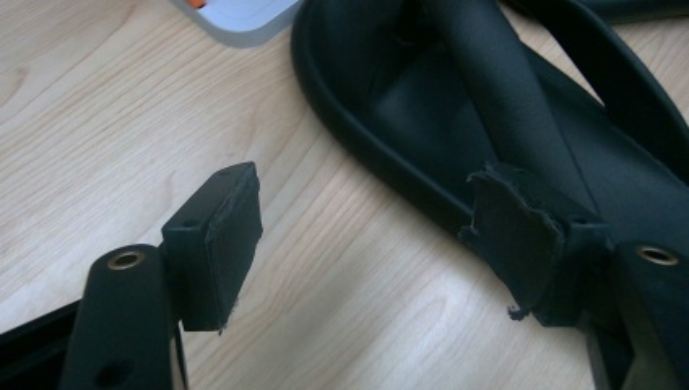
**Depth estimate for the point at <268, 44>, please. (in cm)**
19.9 cm

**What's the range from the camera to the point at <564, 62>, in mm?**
219 mm

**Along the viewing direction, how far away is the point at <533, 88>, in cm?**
13.2 cm

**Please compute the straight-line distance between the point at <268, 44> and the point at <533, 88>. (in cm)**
13.9 cm

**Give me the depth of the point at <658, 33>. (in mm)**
237 mm

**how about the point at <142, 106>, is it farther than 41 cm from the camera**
no

